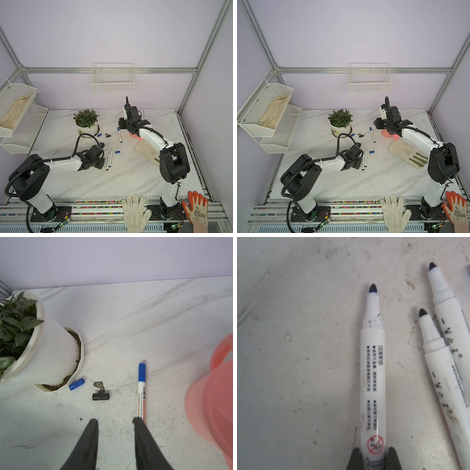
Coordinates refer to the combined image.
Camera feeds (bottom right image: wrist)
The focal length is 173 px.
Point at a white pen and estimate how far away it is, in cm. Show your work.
Location: (372, 382)
Opposite edges: (359, 399), (385, 399)
Apparent size = 385 - 359 = 26 px
Physical size ~ 1.3 cm
Depth = focal length * physical size / apparent size = 173 * 1.3 / 26 = 8.7 cm
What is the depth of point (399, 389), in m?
0.101
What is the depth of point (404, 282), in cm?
10.4
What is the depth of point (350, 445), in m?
0.099
